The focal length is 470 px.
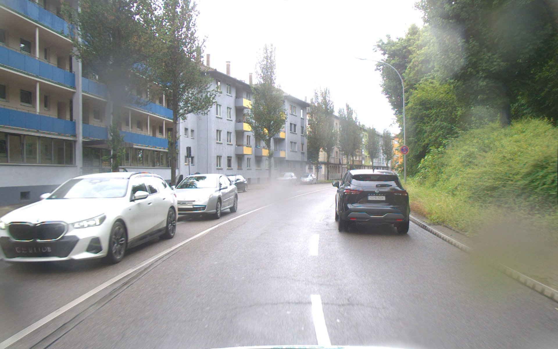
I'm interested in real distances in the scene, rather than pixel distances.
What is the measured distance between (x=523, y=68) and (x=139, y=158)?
29378mm

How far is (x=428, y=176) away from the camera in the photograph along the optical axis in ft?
88.0

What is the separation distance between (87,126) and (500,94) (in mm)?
23291

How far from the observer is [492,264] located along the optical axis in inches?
324

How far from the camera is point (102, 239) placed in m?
7.48

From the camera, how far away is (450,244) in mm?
10581

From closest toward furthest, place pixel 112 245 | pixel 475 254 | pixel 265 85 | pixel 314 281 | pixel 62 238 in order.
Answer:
1. pixel 314 281
2. pixel 62 238
3. pixel 112 245
4. pixel 475 254
5. pixel 265 85

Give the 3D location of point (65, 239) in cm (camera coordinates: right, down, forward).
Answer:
(-337, 100, 727)

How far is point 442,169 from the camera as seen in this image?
73.6 feet

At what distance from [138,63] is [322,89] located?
192ft

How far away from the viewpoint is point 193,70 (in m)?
27.5

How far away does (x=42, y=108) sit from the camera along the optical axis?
26.1 metres

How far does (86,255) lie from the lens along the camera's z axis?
7327mm

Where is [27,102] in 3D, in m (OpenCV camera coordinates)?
(-13.71, -3.51, 25.09)

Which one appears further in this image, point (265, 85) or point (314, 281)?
point (265, 85)

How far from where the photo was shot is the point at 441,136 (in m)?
35.6

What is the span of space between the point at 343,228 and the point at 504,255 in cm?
390

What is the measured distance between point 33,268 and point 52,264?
1.18 feet

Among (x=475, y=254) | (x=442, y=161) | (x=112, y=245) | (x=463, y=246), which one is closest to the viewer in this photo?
(x=112, y=245)

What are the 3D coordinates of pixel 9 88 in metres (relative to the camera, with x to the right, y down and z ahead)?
(-13.76, -3.97, 23.59)

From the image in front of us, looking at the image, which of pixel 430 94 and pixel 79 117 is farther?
pixel 430 94

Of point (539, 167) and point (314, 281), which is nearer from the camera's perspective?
point (314, 281)

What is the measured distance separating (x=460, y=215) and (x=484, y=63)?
12394 mm
